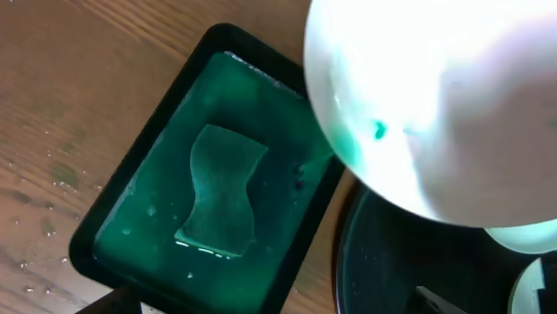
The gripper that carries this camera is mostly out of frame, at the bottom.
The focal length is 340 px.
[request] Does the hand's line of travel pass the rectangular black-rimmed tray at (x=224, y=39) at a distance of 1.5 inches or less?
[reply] No.
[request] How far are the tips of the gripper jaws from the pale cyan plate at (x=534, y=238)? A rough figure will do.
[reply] ~17 inches.
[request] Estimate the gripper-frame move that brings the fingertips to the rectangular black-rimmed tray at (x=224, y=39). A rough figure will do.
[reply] Left by 2 inches, up by 2 inches, forward by 12 inches.
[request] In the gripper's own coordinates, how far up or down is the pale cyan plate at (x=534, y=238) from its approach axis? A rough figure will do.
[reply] Down by 6 inches.
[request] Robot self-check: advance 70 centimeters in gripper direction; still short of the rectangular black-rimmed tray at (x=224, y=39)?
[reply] No.
